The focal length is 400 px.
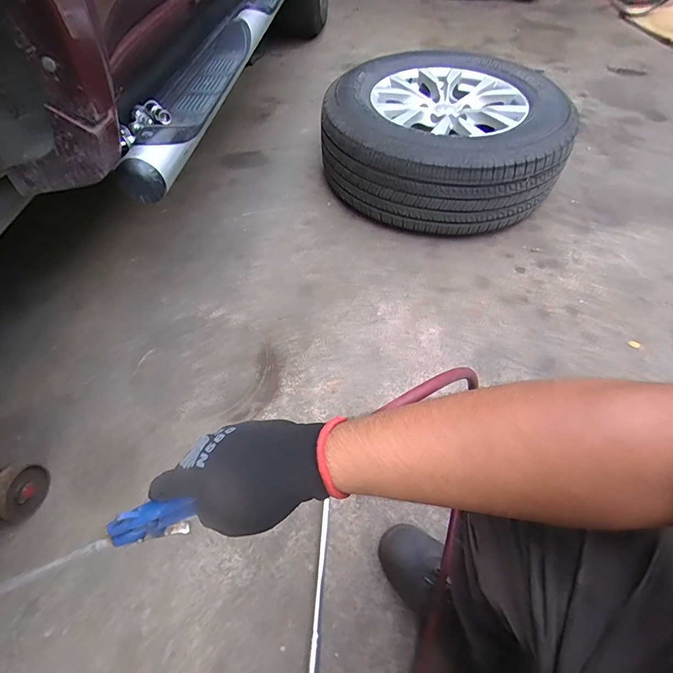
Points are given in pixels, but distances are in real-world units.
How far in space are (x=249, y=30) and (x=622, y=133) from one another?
3.935 ft

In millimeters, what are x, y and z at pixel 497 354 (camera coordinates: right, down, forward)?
(368, 42, 904)

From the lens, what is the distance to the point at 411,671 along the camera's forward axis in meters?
0.574

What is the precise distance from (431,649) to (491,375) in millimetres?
514

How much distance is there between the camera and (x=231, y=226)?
1184 millimetres

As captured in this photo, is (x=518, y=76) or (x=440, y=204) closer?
(x=440, y=204)

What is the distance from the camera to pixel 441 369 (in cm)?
89.0

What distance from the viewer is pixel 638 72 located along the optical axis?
1380 millimetres

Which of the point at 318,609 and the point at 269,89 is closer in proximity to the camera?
the point at 318,609

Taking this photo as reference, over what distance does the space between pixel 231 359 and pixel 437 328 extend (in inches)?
19.22

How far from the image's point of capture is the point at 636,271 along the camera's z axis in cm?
102.2

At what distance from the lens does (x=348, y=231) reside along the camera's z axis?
3.800ft

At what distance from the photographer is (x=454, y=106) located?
3.833ft

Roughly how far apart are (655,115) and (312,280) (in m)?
1.259

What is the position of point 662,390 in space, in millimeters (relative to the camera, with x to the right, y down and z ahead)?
(187, 31, 228)

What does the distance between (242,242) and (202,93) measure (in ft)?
1.385

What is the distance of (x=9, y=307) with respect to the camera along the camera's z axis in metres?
1.007

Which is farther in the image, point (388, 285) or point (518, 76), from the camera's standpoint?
point (518, 76)

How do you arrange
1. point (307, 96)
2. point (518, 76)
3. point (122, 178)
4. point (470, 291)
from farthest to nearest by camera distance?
point (307, 96)
point (518, 76)
point (470, 291)
point (122, 178)

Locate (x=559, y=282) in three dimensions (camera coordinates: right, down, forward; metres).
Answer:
(0.575, -0.138, 1.023)

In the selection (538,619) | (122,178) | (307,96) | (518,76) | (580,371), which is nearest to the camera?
(538,619)

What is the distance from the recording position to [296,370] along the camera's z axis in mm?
887

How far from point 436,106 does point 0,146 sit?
106.9 cm
